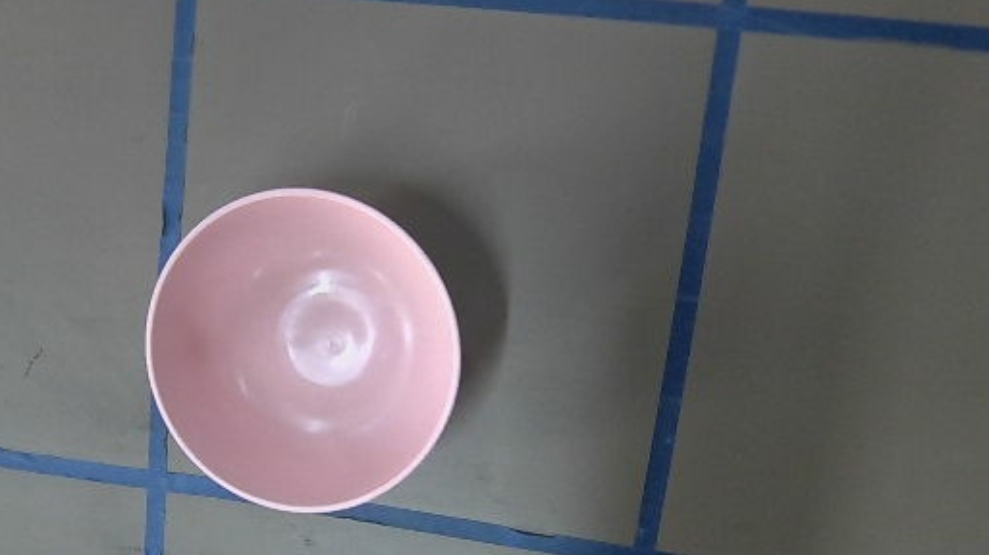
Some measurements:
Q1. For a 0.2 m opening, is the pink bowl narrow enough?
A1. Yes

